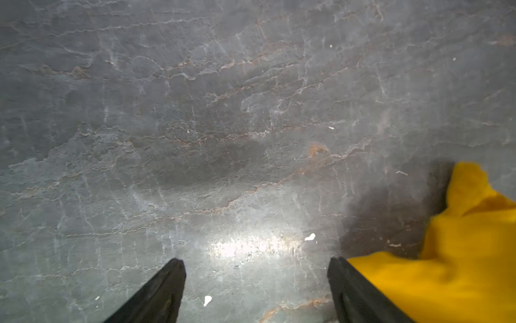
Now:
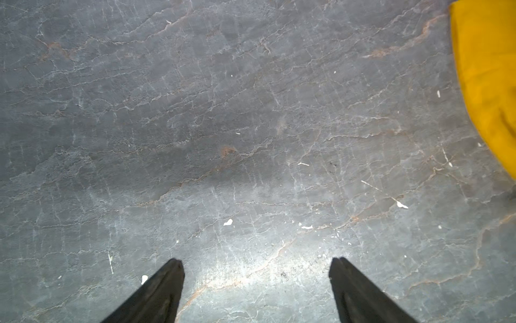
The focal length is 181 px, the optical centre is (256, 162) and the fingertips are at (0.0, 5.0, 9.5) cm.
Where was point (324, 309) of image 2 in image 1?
out of view
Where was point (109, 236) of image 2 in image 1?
[162, 249]
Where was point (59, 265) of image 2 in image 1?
[96, 284]
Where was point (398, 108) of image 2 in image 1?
[512, 115]
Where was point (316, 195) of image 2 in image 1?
[409, 210]
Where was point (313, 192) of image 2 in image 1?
[407, 207]
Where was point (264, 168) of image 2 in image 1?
[358, 175]
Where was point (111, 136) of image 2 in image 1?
[162, 116]
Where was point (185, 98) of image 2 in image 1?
[267, 72]
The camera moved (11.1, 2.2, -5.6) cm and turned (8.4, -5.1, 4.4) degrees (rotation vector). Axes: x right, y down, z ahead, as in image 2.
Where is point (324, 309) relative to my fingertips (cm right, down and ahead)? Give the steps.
Same point in image 1: out of view, so can't triangulate
Depth ≈ 21.8 cm
Right of the camera ≈ 8.2 cm
Down from the camera ≈ 16.6 cm
Offset = (right, down, depth) − fingertips = (8.2, 16.6, 21.8) − (0.0, 5.0, 9.5) = (8.2, 11.6, 12.3) cm
Would closing now pinch that exact spot? no
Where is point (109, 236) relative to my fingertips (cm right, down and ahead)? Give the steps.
Same point in image 1: (162, 249)
Lens distortion: small
Corrected for the turn = (162, 249) rotated by (-8.4, 5.1, -4.4) degrees = (183, 287)
Shift in x = 183 − 109 = 74 px
Pixels from centre = 183 − 256 = -73 px
Depth = (focal length × move right − pixels from centre × move ahead) / shift = (181 × 11.1 − (-73) × (-5.6)) / 74 = (2009.1 − 408.8) / 74 = 1600.3 / 74 = 21.6 cm
Right of the camera ≈ -17.7 cm
Down from the camera ≈ 8.3 cm
Offset = (right, down, depth) − fingertips = (-17.7, 8.3, 21.6) − (0.0, 5.0, 9.5) = (-17.7, 3.3, 12.1) cm
Would closing now pinch that exact spot? no
